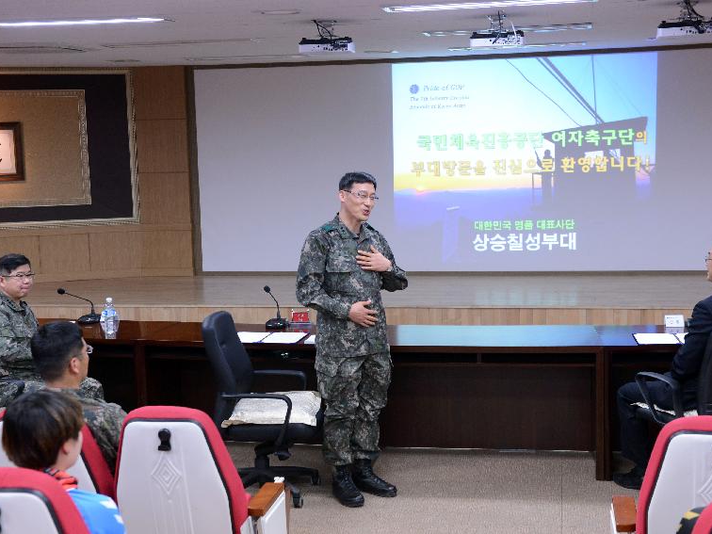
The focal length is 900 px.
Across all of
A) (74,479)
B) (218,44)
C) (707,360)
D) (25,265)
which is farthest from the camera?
(218,44)

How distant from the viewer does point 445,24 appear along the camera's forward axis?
7.45 metres

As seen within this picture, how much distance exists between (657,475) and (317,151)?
25.8 feet

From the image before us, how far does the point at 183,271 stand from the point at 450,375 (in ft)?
19.8

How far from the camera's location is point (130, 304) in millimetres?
8301

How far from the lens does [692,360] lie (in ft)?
12.5

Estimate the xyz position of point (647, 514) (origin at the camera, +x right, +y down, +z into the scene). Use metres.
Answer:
(0.80, 0.68, 2.47)

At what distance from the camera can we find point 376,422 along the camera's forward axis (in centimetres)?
437

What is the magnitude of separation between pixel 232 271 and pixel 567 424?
20.0ft

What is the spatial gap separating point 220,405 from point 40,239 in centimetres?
670

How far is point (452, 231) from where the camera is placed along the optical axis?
9772mm

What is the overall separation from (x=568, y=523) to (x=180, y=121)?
7545 millimetres

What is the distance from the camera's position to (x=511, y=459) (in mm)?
4814

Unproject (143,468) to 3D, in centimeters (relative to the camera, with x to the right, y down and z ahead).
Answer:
(-62, 59, 262)

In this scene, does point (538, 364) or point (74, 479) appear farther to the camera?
point (538, 364)

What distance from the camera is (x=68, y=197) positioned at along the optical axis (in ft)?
33.3

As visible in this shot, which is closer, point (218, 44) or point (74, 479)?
point (74, 479)

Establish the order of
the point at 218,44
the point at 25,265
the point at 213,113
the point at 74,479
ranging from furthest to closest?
1. the point at 213,113
2. the point at 218,44
3. the point at 25,265
4. the point at 74,479

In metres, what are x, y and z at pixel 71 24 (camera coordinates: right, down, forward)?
(-2.23, -1.90, 7.00)

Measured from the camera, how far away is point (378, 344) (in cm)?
424

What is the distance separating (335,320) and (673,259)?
248 inches

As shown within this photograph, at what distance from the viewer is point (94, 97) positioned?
10.2 m

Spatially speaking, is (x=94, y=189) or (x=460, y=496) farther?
(x=94, y=189)
